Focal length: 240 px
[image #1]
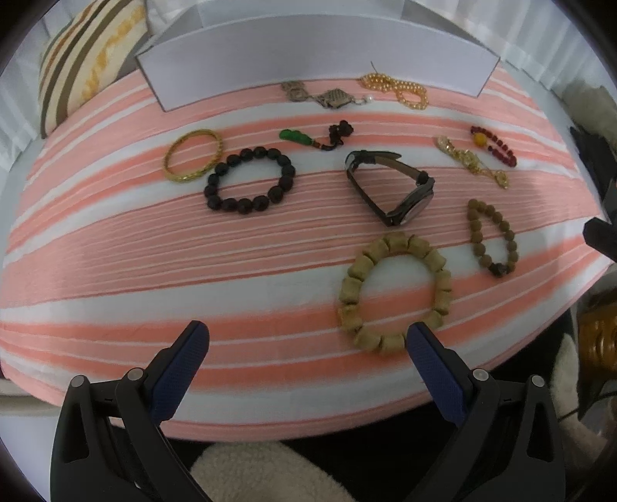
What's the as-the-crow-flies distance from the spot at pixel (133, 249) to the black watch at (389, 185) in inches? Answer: 9.2
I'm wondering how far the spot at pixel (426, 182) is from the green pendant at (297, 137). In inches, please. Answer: 4.9
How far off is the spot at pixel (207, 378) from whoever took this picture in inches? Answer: 5.6
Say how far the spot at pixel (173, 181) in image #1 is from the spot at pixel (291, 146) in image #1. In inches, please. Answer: 4.6
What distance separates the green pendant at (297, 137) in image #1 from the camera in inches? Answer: 8.0
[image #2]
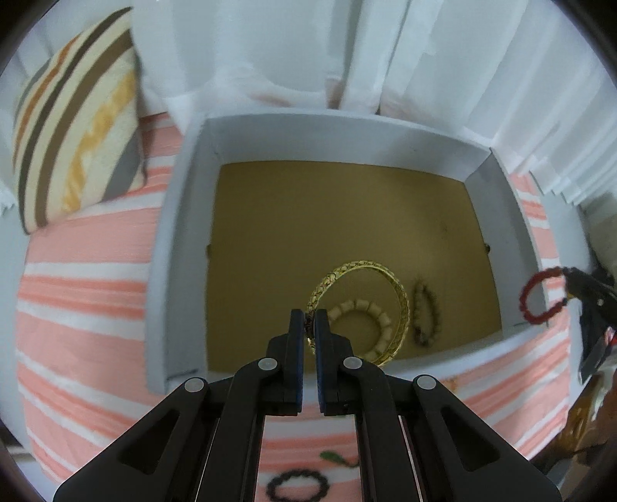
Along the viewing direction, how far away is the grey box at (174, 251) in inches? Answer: 7.3
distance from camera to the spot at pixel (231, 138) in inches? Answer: 11.1
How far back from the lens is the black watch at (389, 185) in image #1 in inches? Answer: 7.5
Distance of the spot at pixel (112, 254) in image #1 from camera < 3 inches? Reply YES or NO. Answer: NO
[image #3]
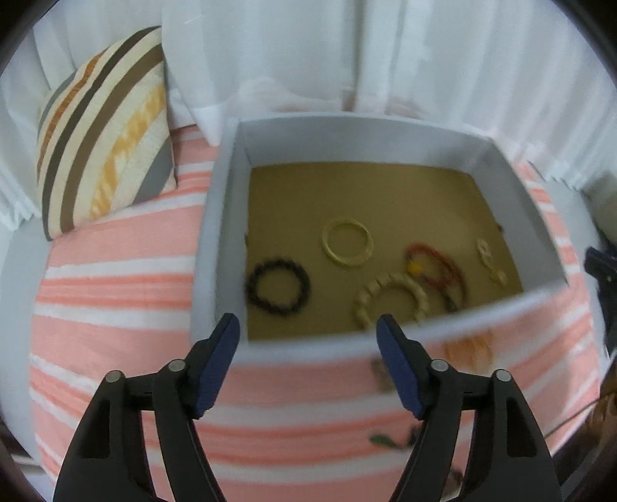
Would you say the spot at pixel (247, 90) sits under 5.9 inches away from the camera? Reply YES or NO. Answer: NO
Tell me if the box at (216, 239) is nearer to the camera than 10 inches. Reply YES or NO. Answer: YES
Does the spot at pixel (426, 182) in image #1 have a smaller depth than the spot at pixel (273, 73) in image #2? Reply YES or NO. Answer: YES
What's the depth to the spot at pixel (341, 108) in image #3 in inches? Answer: 14.2
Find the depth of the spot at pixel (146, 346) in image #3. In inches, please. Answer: 9.2
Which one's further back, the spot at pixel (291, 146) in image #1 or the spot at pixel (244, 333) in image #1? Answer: spot at pixel (291, 146) in image #1
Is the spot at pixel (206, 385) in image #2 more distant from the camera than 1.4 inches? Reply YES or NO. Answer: YES
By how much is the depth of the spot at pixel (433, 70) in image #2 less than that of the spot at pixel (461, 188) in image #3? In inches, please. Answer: 5.4
